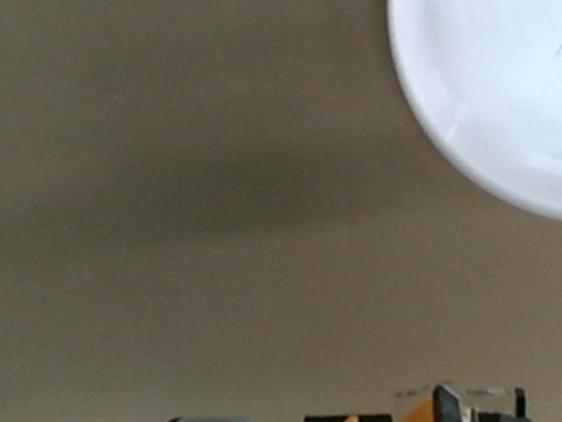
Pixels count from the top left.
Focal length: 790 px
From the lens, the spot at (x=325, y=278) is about 383mm away.
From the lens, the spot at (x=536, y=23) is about 300mm away.
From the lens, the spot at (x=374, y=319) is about 390mm away.
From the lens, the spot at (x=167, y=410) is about 444mm away.
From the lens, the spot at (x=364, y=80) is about 329mm away.
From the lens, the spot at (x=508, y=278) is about 366mm away.
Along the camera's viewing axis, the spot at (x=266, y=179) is 360mm out.
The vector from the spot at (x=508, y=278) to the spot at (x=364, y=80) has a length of 120mm.
